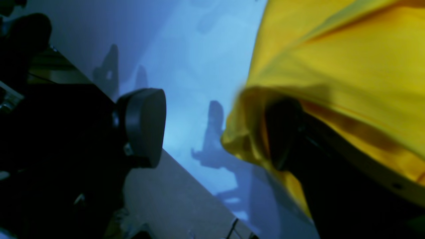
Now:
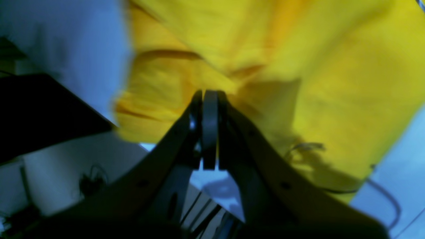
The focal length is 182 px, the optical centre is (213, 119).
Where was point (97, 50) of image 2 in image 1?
[149, 79]
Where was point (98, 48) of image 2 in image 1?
[151, 78]
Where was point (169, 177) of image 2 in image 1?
on the gripper
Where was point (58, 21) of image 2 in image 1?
[114, 49]
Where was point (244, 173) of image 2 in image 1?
on the gripper
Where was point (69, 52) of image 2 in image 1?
[120, 78]
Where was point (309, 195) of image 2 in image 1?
on the gripper
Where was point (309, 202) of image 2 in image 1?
on the gripper
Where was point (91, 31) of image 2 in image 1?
[146, 61]
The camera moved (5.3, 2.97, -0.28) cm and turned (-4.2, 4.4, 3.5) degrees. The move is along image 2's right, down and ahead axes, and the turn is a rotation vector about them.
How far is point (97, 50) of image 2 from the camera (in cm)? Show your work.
In image 1: (149, 79)
Lens distortion: small
With the camera's turn undone = (149, 79) rotated by (4.2, -4.4, -3.5) degrees = (129, 68)
Parallax in x = 129 − 97 = 32 px
Pixels from centre = 129 − 213 = -84 px
Depth = (focal length × move right − pixels from centre × move ahead) ÷ parallax = (182 × 5.3 − (-84) × (-0.28)) ÷ 32 = (964.6 − 23.52) ÷ 32 = 941.08 ÷ 32 = 29.4 cm
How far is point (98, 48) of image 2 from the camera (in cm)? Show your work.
In image 1: (151, 78)
Lens distortion: small
With the camera's turn undone = (151, 78) rotated by (4.2, -4.4, -3.5) degrees = (131, 67)
Parallax in x = 131 − 98 = 33 px
Pixels from centre = 131 − 213 = -82 px
Depth = (focal length × move right − pixels from centre × move ahead) ÷ parallax = (182 × 5.3 − (-82) × (-0.28)) ÷ 33 = (964.6 − 22.96) ÷ 33 = 941.64 ÷ 33 = 28.5 cm
